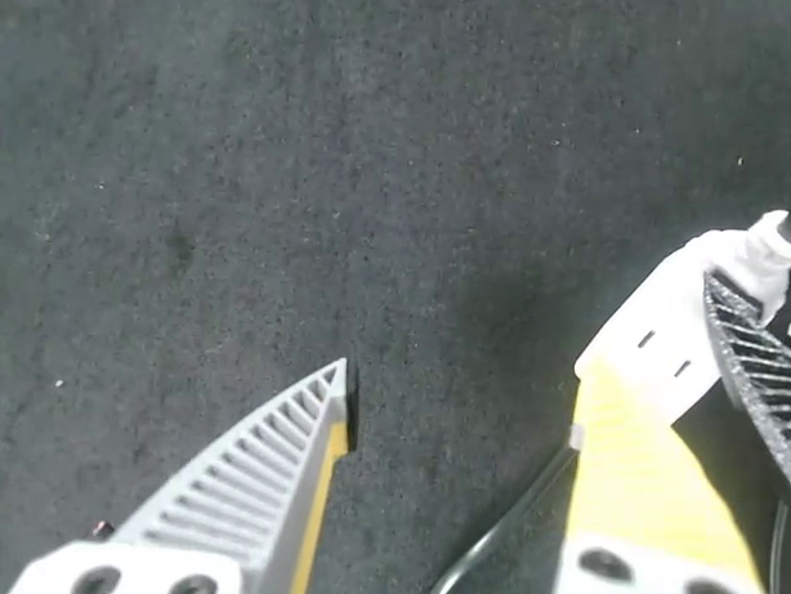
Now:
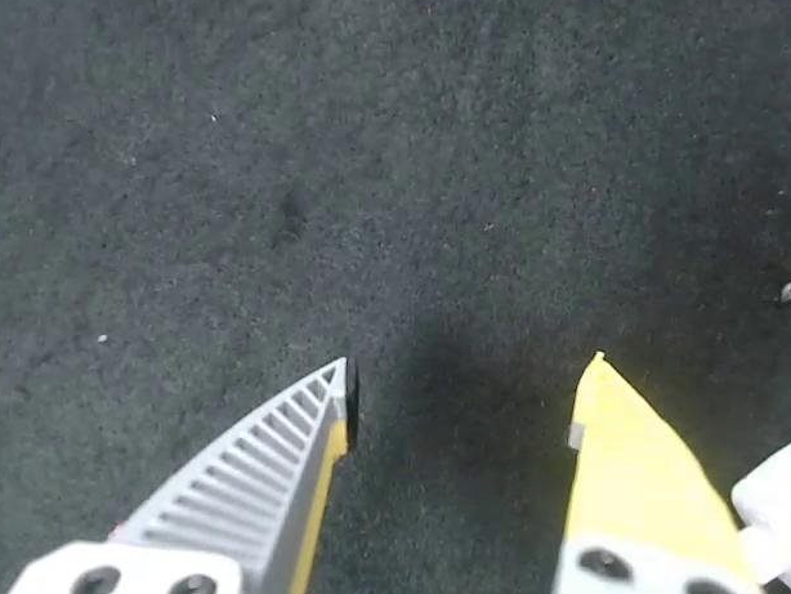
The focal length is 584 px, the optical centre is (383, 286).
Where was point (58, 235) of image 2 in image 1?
[6, 310]
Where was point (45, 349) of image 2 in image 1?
[18, 403]
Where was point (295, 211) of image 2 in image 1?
[183, 243]
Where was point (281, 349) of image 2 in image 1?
[200, 356]
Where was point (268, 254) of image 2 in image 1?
[170, 282]
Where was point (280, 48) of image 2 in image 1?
[138, 117]
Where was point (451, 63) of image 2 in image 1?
[275, 93]
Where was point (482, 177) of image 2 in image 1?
[322, 176]
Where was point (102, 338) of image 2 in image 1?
[59, 383]
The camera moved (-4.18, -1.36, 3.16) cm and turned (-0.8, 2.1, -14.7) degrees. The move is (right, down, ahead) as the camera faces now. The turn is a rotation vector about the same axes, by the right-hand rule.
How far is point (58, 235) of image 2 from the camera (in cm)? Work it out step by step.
Match in image 1: (6, 310)
Lens distortion: small
Corrected for the turn = (6, 310) rotated by (0.8, -2.1, 14.7) degrees = (-18, 201)
Parallax in x = -18 − 58 = -76 px
Pixels from centre = -18 − 383 = -401 px
Depth = (focal length × move right − pixels from centre × move ahead) / parallax = (584 × (-4.18) − (-401) × 3.16) / (-76) = (-2441.12 − (-1267.16)) / (-76) = -1173.96 / (-76) = 15.4 cm
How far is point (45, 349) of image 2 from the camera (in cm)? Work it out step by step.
Match in image 1: (18, 403)
Lens distortion: small
Corrected for the turn = (18, 403) rotated by (0.8, -2.1, 14.7) degrees = (-29, 296)
Parallax in x = -29 − 45 = -74 px
Pixels from centre = -29 − 383 = -412 px
Depth = (focal length × move right − pixels from centre × move ahead) / parallax = (584 × (-4.18) − (-412) × 3.16) / (-74) = (-2441.12 − (-1301.92)) / (-74) = -1139.2 / (-74) = 15.4 cm
